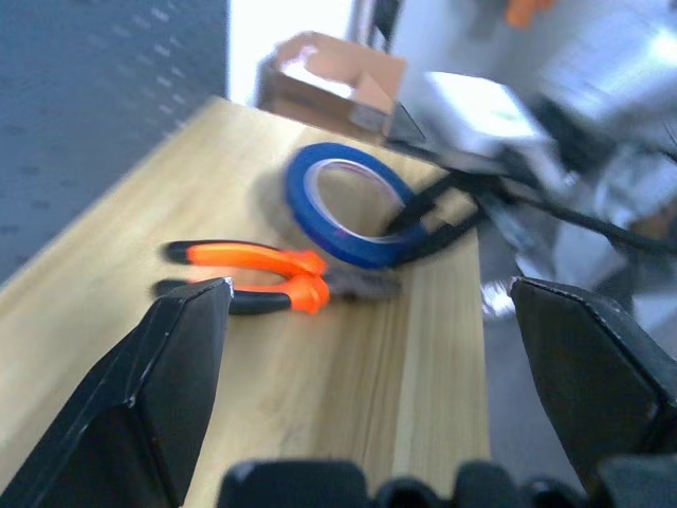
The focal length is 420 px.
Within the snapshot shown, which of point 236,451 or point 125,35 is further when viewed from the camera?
point 125,35

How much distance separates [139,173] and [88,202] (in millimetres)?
57

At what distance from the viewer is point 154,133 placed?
1.110 feet

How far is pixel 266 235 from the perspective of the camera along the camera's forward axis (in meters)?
0.31

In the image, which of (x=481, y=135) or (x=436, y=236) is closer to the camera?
(x=481, y=135)

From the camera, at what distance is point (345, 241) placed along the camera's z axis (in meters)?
0.29

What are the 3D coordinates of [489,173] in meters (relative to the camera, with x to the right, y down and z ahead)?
(0.081, -0.044, 0.222)

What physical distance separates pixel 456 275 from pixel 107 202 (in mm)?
265

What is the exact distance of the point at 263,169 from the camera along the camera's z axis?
36.9 centimetres

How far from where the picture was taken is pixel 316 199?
12.58 inches

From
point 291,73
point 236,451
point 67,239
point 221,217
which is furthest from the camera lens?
point 291,73

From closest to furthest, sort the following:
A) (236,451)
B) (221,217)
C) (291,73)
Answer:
1. (236,451)
2. (221,217)
3. (291,73)

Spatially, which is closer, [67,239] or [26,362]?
[26,362]

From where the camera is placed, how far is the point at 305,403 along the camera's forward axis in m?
0.23

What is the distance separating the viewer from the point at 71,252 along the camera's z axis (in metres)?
0.26

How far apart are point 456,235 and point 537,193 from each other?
5.2 centimetres

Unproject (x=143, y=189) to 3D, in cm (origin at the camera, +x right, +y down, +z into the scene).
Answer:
(-14.8, -5.0, 31.5)

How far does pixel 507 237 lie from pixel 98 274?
250mm

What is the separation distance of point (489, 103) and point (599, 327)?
0.624 ft

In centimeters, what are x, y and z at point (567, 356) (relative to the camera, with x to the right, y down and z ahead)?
(4.4, 1.9, 7.9)

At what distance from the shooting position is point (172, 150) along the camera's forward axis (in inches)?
14.06

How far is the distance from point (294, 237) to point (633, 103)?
222mm

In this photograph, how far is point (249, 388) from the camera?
22.6 centimetres
